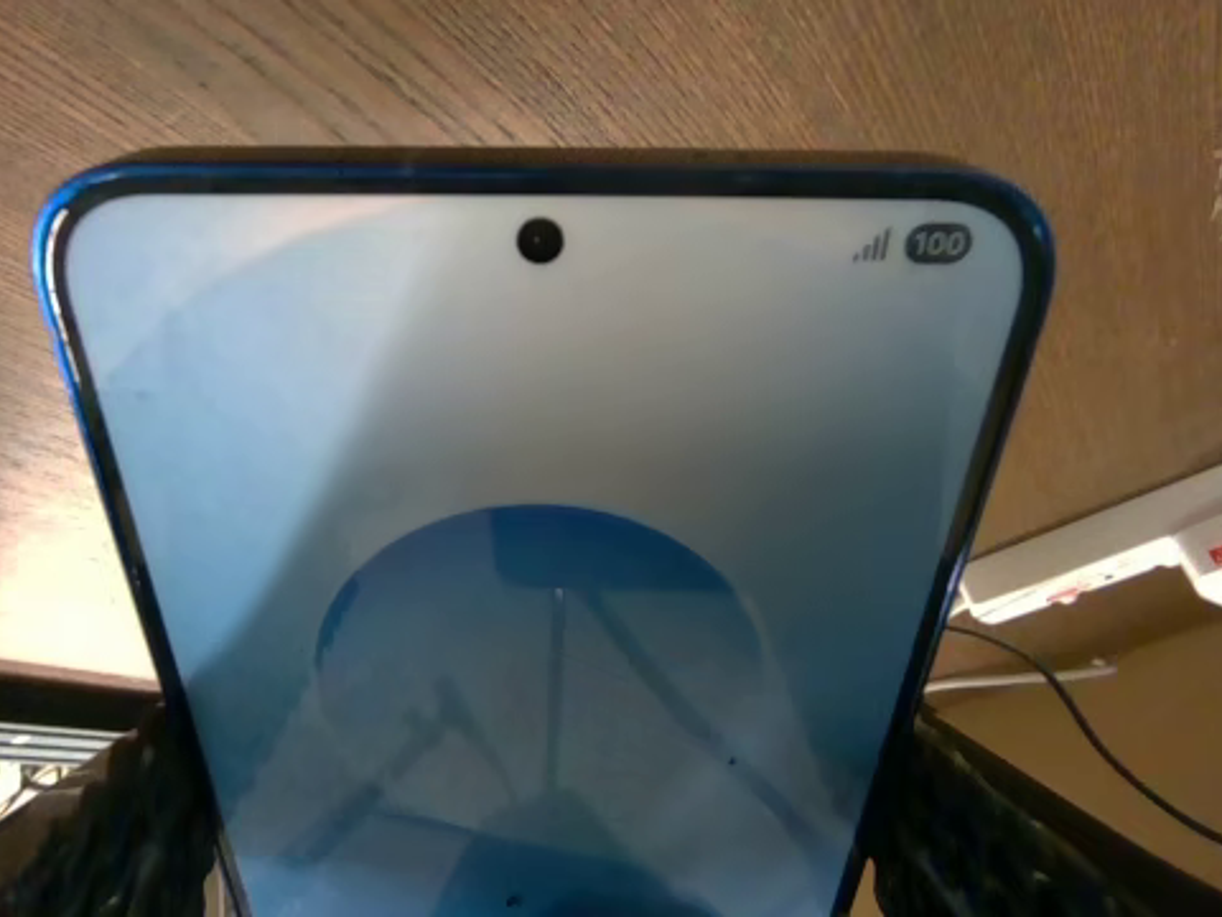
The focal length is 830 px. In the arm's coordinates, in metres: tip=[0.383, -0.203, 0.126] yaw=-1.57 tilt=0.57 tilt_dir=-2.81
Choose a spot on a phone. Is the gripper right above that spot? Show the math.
Phone: at (543, 416)
Spot straight below the gripper: (540, 752)
Gap right in the picture ≈ 0.003 m
Gap up in the picture ≈ 0.045 m
Picture right, in the arm's axes = (cos(yaw), sin(yaw)) = (cos(-1.57), sin(-1.57)) = (0.001, -1.000)
Picture up, in the arm's axes = (-sin(yaw), cos(yaw)) = (1.000, 0.001)
Move = gap right · picture right + gap up · picture up = 0.003 · (0.001, -1.000) + 0.045 · (1.000, 0.001) = (0.045, -0.003) m
Target = tip + move = (0.383, -0.203) + (0.045, -0.003) = (0.428, -0.206) m
Length of the move = √(0.045² + (-0.003)²) = 0.045 m
Lined up (within 0.02 m)? 0.045 ≥ 0.02, so no
